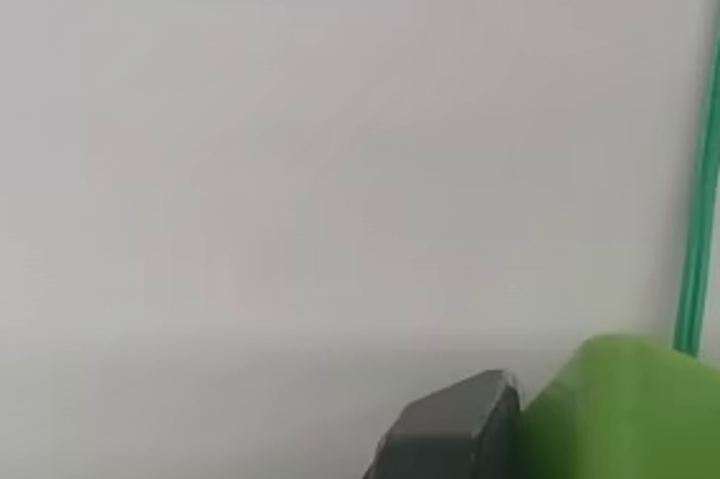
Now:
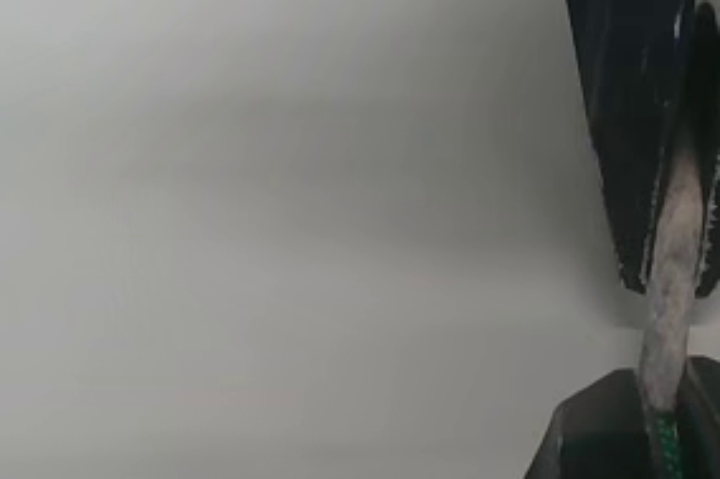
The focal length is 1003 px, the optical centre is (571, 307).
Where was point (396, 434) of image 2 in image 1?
out of view
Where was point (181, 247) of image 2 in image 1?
out of view
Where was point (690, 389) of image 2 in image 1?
on the gripper
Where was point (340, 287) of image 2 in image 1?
out of view
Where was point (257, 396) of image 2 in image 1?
out of view
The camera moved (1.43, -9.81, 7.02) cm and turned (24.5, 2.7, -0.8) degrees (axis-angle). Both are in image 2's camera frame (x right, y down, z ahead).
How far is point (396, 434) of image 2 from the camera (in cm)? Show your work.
Match in image 1: out of view, so can't triangulate
Depth ~ 10.9 cm
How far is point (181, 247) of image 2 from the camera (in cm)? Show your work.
Match in image 1: out of view, so can't triangulate
Depth ~ 12.7 cm
